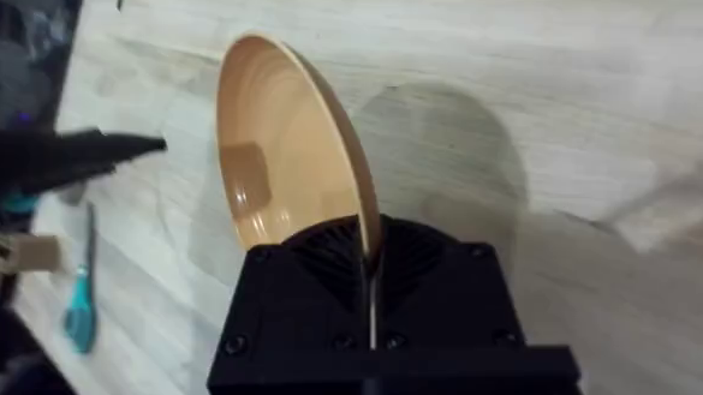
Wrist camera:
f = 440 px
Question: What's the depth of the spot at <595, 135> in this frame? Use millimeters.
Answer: 272 millimeters

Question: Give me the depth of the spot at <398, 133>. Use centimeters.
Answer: 35.7 centimeters

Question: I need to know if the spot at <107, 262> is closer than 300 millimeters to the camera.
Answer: no

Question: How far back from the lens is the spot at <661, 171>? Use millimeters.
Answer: 251 millimeters

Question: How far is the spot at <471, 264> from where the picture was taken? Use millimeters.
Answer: 154 millimeters

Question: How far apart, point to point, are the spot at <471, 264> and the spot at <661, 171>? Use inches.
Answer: 6.9 inches

